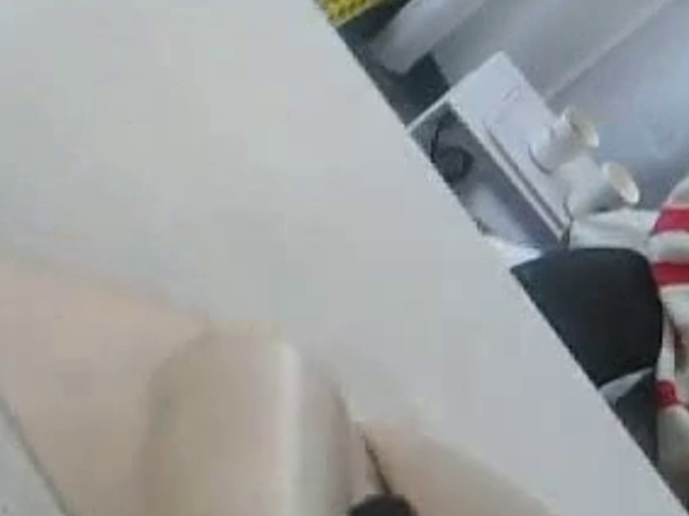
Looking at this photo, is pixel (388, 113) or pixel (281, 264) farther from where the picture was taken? Looks like pixel (388, 113).
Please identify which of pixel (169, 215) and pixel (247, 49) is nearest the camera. It looks like pixel (169, 215) is nearer.
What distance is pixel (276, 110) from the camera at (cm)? Approximately 48.1 cm.
